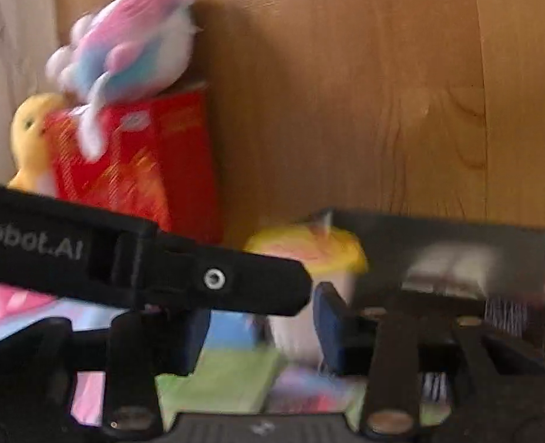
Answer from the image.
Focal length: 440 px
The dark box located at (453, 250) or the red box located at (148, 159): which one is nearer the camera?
dark box

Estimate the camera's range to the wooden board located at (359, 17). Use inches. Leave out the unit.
15.4

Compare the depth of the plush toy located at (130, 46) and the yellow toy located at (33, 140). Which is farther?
yellow toy

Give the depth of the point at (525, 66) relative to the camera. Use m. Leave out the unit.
0.325

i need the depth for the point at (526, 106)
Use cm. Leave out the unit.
34.2

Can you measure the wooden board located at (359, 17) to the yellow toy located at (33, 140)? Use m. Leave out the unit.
0.454

